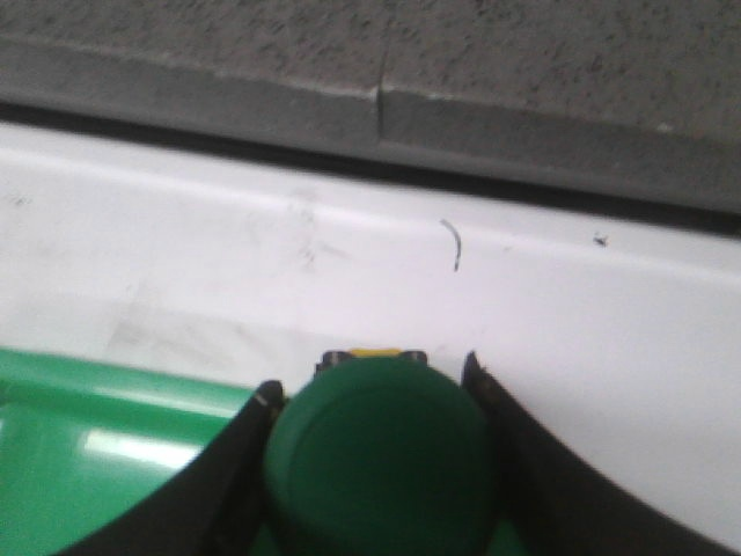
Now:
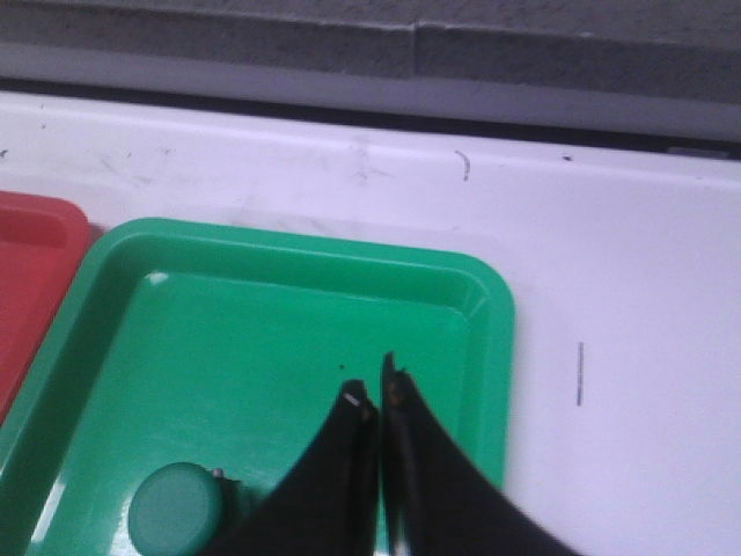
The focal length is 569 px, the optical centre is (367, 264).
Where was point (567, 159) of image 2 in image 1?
[601, 243]
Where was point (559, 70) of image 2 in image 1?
[610, 160]
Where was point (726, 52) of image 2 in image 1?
out of view
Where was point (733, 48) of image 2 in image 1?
out of view
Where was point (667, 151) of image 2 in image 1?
[738, 233]
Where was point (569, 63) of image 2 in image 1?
[627, 156]
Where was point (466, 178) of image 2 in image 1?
[456, 267]
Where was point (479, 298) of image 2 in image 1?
hidden
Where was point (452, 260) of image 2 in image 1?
hidden
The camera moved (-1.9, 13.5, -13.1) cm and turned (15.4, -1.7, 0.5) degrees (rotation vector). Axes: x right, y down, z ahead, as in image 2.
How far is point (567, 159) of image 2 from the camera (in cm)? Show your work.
Same point in image 1: (601, 243)
Lens distortion: small
Corrected for the turn = (601, 243) rotated by (-15.4, 1.7, -0.5) degrees = (628, 397)
Shift in y = 397 - 159 = 238 px
Pixels from centre = 397 - 264 = 133 px
Depth = (focal length * move down - pixels from centre * move ahead) / shift = (569 * 13.5 - 133 * (-13.1)) / 238 = (7681.5 - (-1742.3)) / 238 = 9423.8 / 238 = 39.6 cm
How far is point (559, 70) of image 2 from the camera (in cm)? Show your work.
Same point in image 1: (610, 160)
Lens distortion: small
Corrected for the turn = (610, 160) rotated by (-15.4, 1.7, -0.5) degrees = (627, 312)
Shift in y = 312 - 70 = 242 px
Pixels from centre = 312 - 264 = 48 px
Depth = (focal length * move down - pixels from centre * move ahead) / shift = (569 * 13.5 - 48 * (-13.1)) / 242 = (7681.5 - (-628.8)) / 242 = 8310.3 / 242 = 34.3 cm
